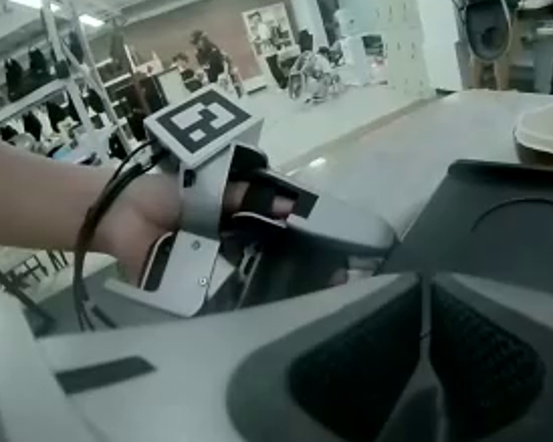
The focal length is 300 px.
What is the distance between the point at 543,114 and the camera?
0.797 feet

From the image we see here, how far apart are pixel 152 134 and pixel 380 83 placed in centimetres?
437.2

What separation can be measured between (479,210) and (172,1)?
565.4cm

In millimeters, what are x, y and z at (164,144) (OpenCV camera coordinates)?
(-77, -47, 217)

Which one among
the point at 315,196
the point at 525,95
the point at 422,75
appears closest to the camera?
the point at 315,196

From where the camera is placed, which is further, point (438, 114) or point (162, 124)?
point (438, 114)

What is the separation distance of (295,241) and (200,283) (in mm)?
67

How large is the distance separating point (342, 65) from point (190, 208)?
4.936 metres

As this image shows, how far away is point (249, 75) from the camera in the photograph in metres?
4.583

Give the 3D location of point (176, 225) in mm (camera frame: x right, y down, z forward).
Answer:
(-65, 4, 218)

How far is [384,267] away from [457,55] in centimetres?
282.9

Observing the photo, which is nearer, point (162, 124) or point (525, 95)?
point (162, 124)

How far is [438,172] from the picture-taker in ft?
1.174

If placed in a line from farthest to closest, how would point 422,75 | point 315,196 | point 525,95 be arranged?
point 422,75 → point 525,95 → point 315,196

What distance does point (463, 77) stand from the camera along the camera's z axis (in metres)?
2.196

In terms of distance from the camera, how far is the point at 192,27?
4.425 m

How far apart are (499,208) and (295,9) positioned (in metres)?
5.363

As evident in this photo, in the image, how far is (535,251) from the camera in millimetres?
144

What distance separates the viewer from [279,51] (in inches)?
177.81

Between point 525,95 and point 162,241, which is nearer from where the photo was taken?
point 162,241

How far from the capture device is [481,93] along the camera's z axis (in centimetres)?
48.2

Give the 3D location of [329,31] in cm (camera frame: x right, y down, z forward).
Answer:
(66.7, -311.0, 448.8)

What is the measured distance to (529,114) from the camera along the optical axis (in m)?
0.247
